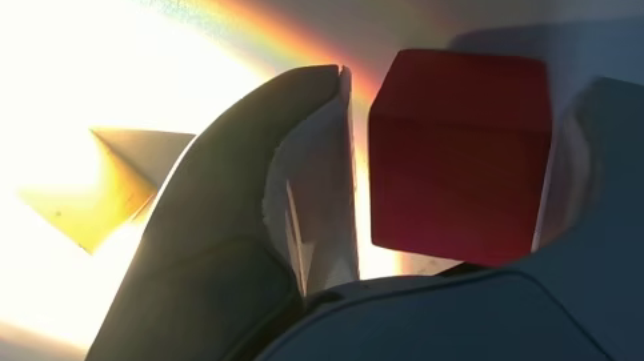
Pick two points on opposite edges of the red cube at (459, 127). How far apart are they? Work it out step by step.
Actual size ≈ 5.3 cm
Opposite edges: (449, 258), (466, 54)
Apparent size = √((466 - 449)² + (258 - 54)²) = 205 px
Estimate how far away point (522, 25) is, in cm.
13.5
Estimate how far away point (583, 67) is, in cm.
13.6
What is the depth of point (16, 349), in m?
0.315
